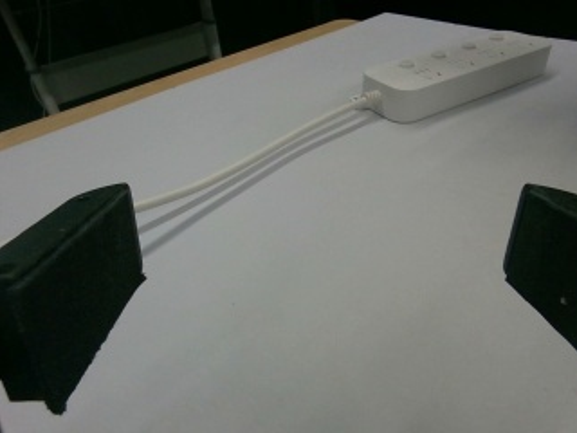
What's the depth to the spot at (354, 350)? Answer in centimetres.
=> 18.2 cm
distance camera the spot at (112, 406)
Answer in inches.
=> 6.7 in
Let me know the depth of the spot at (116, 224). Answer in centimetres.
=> 8.3 cm
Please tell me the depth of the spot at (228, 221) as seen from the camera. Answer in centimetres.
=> 26.3 cm
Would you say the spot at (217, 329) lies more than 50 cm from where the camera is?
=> no
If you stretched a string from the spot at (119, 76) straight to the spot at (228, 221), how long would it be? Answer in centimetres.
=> 165.2 cm
